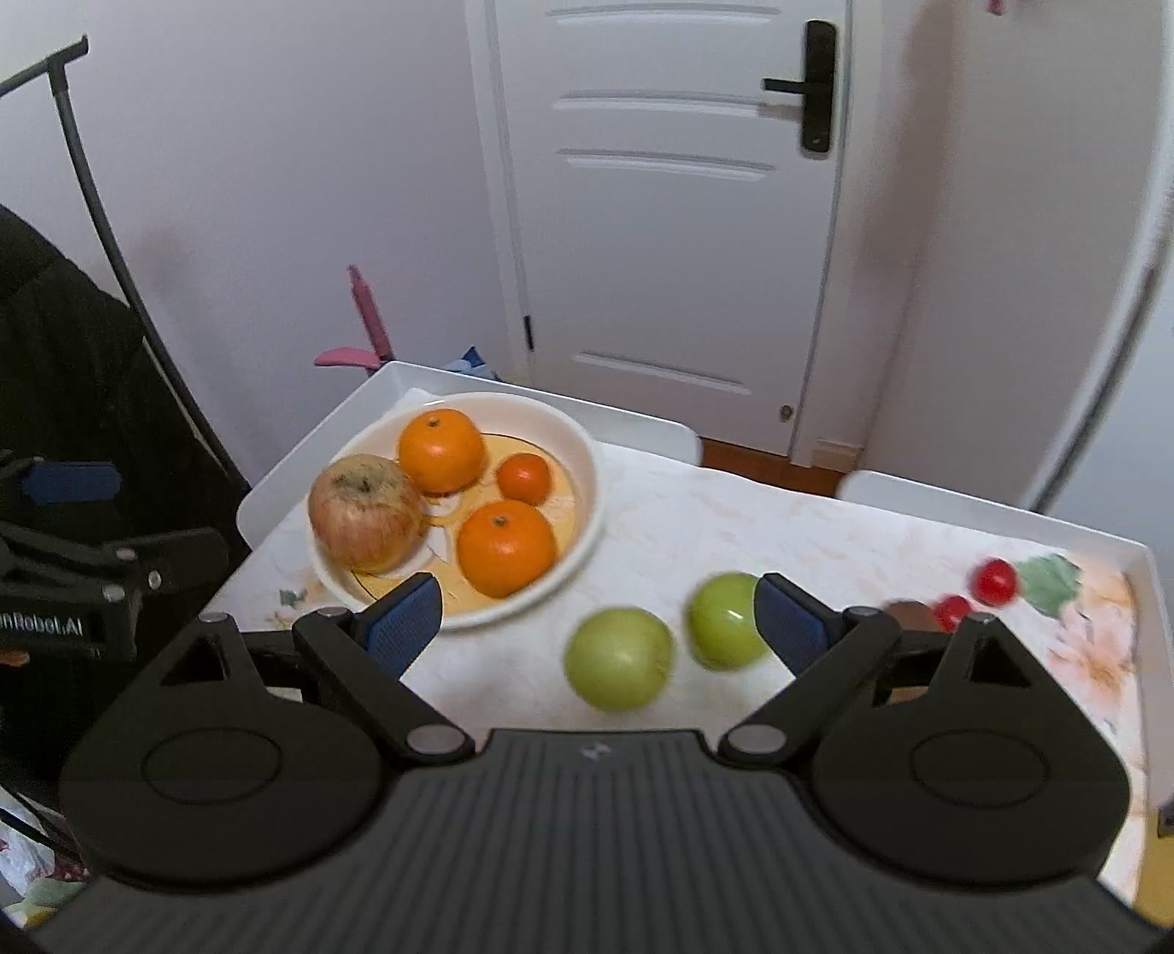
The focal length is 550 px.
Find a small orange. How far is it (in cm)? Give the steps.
Location: (507, 548)
Edges: (462, 572), (546, 519)
Apparent size = √((546 − 462)² + (572 − 519)²) = 99 px
Actual size ≈ 5.7 cm
Depth = focal length × actual size ÷ apparent size = 550 × 5.7 ÷ 99 = 31.7 cm
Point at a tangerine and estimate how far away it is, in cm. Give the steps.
Location: (523, 475)
Edges: (496, 469), (551, 484)
Apparent size = √((551 − 496)² + (484 − 469)²) = 57 px
Actual size ≈ 3.7 cm
Depth = focal length × actual size ÷ apparent size = 550 × 3.7 ÷ 57 = 35.7 cm
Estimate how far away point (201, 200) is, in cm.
58.4
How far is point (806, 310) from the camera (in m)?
1.16
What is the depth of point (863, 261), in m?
1.02
